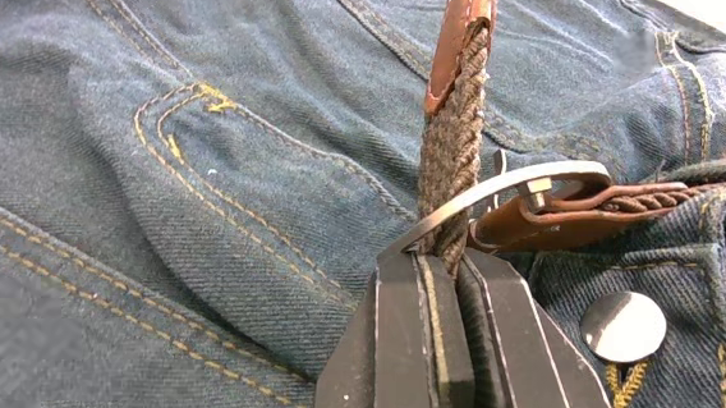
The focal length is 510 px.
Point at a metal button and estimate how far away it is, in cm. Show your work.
Pixel: (623, 326)
Edges: (604, 297), (644, 358)
Apparent span = sqrt((644 - 604)^2 + (358 - 297)^2) = 73 px
True span ≈ 1.3 cm
Depth = focal length * true span / apparent span = 510 * 1.3 / 73 = 9.1 cm
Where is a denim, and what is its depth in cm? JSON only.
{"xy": [211, 113], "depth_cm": 15.7}
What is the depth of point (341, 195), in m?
0.142
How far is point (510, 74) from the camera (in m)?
0.213
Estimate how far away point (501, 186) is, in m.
0.083
